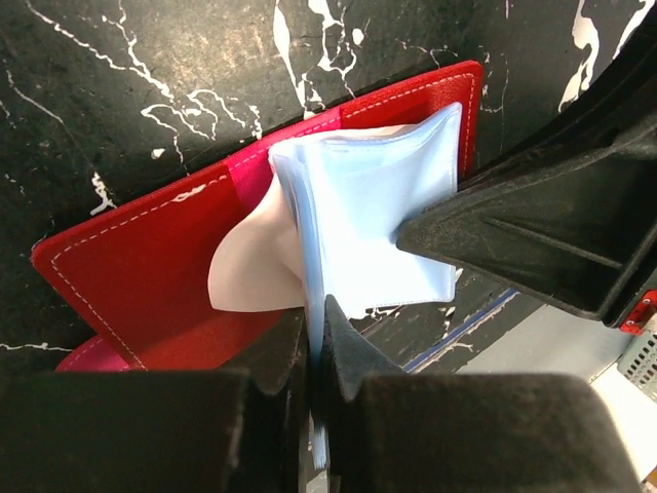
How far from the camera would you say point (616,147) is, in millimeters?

Around 119 millimeters.

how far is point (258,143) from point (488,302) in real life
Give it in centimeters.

About 22.6 centimeters, straight-line.

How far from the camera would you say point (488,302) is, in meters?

Depth: 0.288 meters.

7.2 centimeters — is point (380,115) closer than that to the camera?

No.

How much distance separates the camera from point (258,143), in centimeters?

Looks like 12.6 centimeters.

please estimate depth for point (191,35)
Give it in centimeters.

It's about 10.3 centimeters away.

